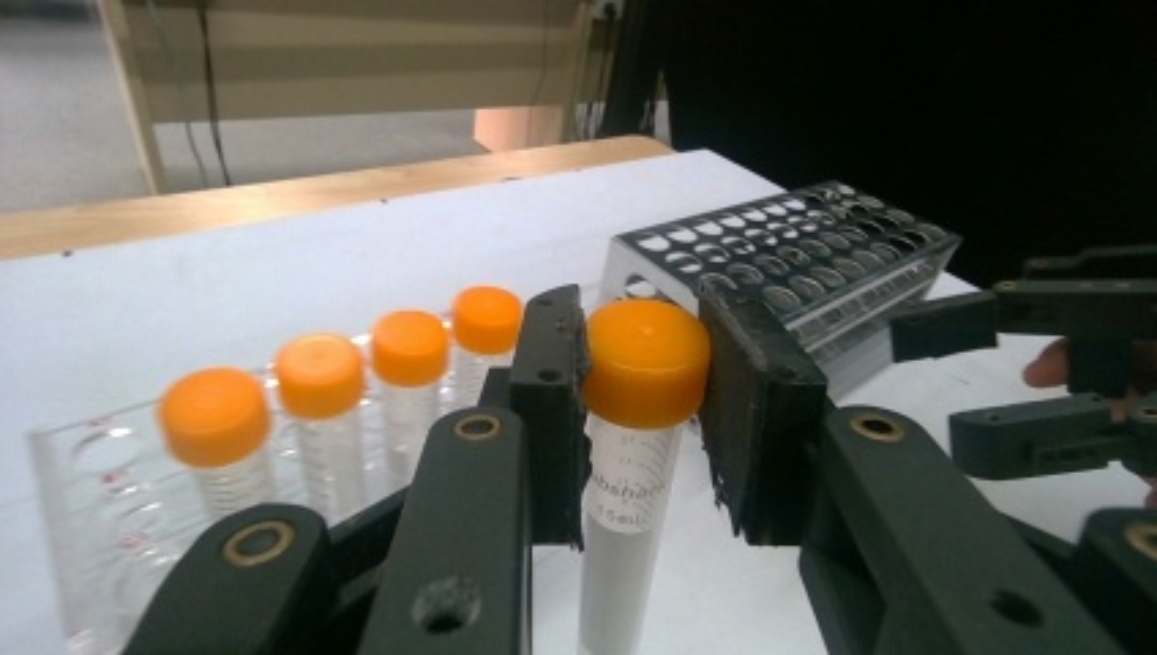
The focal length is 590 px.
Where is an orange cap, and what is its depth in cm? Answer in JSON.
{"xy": [214, 410], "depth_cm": 12.7}
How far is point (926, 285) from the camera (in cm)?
41.6
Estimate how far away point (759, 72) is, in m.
1.307
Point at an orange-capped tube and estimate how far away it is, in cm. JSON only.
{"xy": [320, 364], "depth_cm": 14.3}
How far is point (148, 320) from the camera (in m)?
0.318
